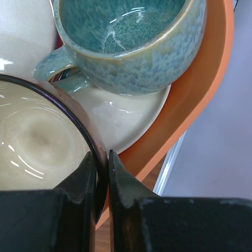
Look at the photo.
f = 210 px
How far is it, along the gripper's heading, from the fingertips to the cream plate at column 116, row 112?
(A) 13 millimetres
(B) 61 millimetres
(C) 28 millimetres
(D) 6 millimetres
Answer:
(B) 61 millimetres
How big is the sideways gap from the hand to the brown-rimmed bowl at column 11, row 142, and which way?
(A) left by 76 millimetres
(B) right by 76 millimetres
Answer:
(A) left by 76 millimetres
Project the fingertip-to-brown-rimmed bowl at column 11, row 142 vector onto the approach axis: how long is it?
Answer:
19 millimetres
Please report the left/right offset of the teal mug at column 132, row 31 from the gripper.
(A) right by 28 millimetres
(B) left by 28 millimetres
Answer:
(A) right by 28 millimetres
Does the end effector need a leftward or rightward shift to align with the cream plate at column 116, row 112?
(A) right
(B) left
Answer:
(A) right
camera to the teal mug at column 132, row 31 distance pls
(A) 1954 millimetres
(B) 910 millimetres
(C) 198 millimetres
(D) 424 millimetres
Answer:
(C) 198 millimetres
